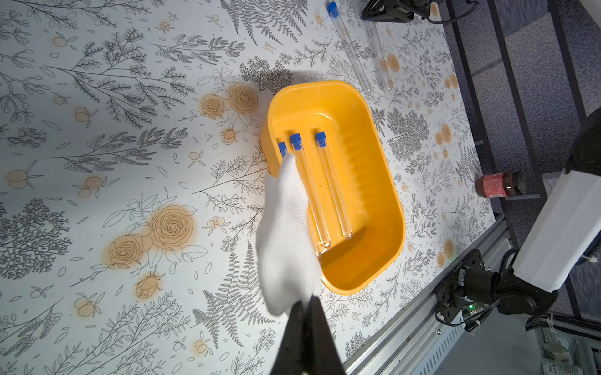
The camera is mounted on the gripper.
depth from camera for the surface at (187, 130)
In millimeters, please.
By my estimate, the surface at (187, 130) is 244 mm from the camera.
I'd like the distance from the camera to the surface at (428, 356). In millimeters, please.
The camera sees the surface at (428, 356) at a depth of 392 mm.
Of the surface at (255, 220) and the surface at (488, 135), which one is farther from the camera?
From the camera's viewpoint, the farther of the surface at (488, 135) and the surface at (255, 220) is the surface at (488, 135).
